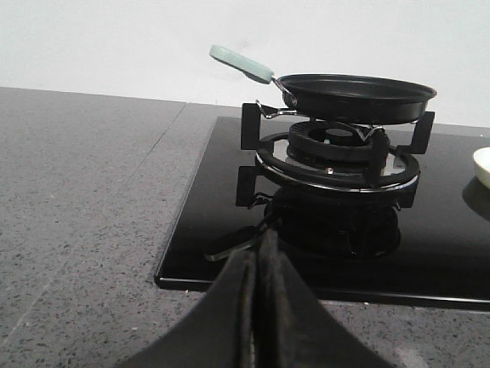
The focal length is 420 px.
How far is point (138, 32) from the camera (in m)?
0.673
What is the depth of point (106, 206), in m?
0.340
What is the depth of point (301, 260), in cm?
28.0
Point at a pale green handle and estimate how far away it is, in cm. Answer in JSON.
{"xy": [259, 72], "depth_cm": 39.3}
